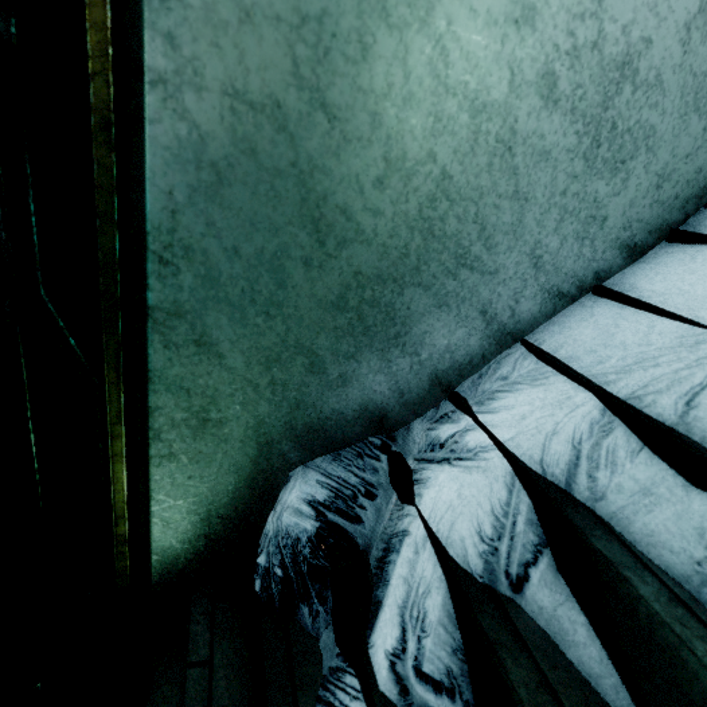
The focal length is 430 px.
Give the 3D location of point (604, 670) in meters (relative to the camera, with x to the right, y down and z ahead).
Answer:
(0.35, 0.45, 0.65)

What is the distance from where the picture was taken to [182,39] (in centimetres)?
65

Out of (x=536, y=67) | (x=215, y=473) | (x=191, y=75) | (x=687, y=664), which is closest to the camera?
(x=687, y=664)

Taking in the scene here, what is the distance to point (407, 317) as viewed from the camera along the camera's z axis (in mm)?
979

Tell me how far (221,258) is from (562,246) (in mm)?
758

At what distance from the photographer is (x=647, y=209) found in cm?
102

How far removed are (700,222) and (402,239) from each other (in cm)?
71

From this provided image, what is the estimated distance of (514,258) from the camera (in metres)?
0.99

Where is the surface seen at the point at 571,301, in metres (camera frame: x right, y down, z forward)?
(0.52, -0.13, 1.08)

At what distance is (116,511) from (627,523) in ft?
3.38

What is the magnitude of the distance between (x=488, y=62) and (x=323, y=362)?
665 millimetres

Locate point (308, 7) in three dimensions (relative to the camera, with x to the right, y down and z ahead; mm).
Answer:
(-76, -568, 681)

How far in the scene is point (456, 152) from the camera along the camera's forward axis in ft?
2.78

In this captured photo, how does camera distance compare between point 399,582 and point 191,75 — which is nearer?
point 191,75

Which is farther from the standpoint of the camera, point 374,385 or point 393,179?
point 374,385

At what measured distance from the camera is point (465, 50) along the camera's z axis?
0.77 m

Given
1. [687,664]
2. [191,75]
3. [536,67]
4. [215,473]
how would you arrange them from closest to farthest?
[687,664] < [191,75] < [536,67] < [215,473]

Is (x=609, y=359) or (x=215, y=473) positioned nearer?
(x=609, y=359)

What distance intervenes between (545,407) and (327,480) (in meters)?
0.51

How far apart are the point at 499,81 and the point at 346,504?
3.07ft

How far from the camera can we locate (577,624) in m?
0.70

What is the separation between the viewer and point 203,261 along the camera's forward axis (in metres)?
0.81

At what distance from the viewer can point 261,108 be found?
0.72 metres
